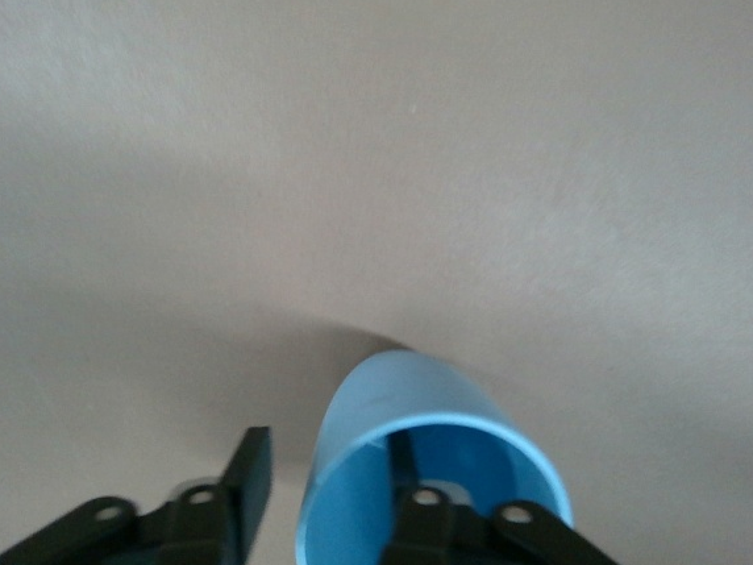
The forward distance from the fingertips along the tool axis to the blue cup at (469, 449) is 23 millimetres.
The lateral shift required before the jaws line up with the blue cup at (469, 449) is 51 millimetres to the right.
